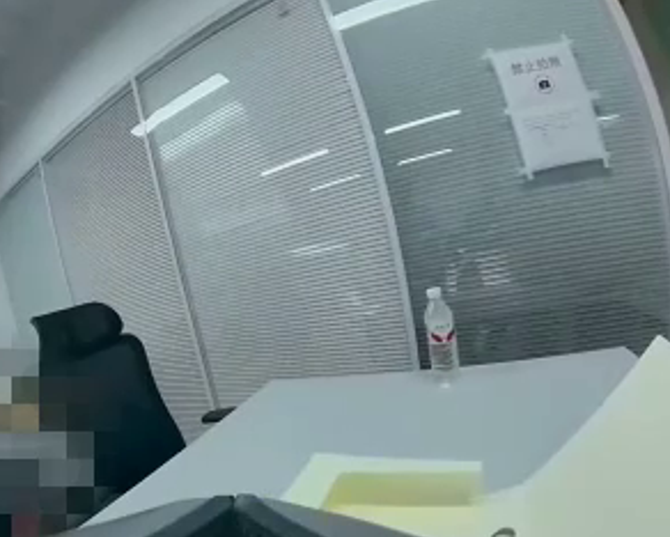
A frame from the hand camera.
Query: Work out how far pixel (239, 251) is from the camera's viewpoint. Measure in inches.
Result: 62 in
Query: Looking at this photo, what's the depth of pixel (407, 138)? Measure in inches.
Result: 53 in
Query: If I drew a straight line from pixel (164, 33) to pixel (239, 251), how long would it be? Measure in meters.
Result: 1.27 m
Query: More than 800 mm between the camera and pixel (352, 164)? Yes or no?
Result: Yes
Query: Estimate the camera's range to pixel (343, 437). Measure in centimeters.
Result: 62 cm
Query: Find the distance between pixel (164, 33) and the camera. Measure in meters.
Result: 1.57 m
